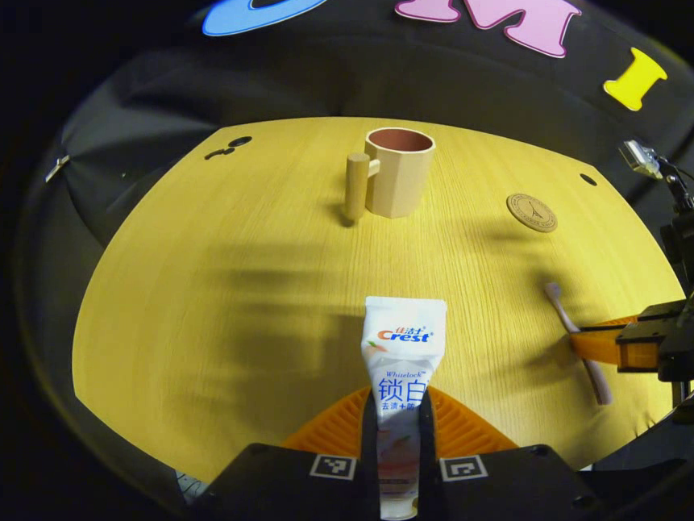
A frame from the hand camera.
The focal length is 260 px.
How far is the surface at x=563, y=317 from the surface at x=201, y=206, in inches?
20.0 in
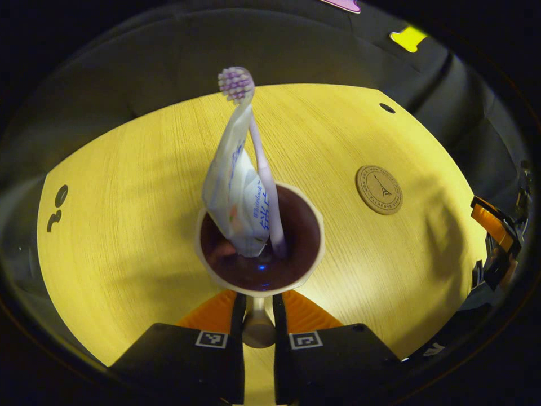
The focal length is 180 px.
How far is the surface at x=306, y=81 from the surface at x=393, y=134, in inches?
10.1 in
